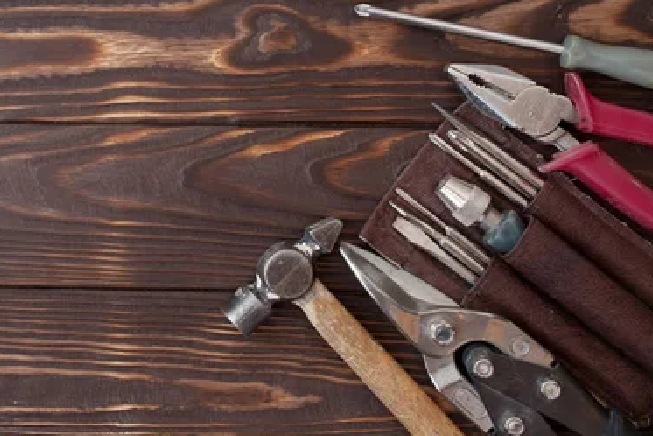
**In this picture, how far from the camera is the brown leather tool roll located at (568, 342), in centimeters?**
Around 97.9 centimeters

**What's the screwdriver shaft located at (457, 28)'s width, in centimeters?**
Around 0.6 centimeters

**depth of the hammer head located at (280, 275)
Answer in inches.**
Around 38.7 inches

